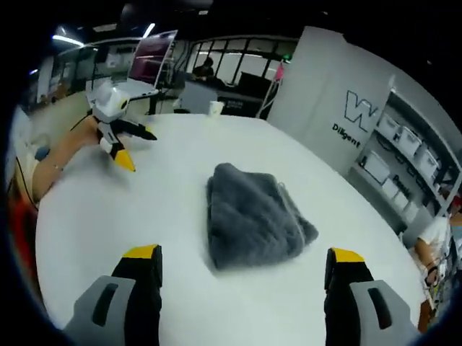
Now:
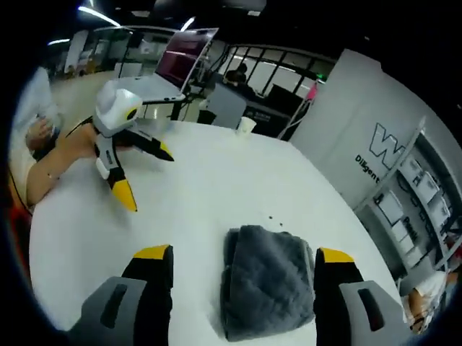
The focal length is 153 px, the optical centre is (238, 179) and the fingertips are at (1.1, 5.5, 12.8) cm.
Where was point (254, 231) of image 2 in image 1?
[226, 167]
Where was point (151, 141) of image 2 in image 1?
[138, 126]
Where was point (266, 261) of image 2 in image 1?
[238, 186]
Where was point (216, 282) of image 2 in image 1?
[202, 219]
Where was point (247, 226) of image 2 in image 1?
[220, 164]
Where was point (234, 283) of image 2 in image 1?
[215, 208]
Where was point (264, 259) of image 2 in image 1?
[236, 185]
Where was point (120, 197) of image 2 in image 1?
[122, 162]
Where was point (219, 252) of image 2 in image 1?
[202, 196]
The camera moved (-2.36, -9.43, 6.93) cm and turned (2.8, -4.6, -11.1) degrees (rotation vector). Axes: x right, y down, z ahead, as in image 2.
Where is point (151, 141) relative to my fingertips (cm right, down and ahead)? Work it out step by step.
Match in image 1: (138, 126)
Lens distortion: too large to triangulate
Estimated depth ≈ 26.8 cm
Right of the camera ≈ -17.7 cm
Down from the camera ≈ -7.7 cm
Offset = (right, down, depth) - fingertips = (-17.7, -7.7, 26.8) - (1.1, 5.5, 12.8) = (-18.8, -13.2, 14.0) cm
Between the fingers? no
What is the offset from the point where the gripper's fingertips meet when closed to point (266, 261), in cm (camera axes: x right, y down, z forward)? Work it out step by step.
Match in image 1: (238, 186)
Lens distortion: too large to triangulate
Estimated depth ≈ 20.2 cm
Right of the camera ≈ 4.2 cm
Down from the camera ≈ 12.2 cm
Offset = (right, down, depth) - fingertips = (4.2, 12.2, 20.2) - (1.1, 5.5, 12.8) = (3.1, 6.7, 7.4) cm
Between the fingers? no
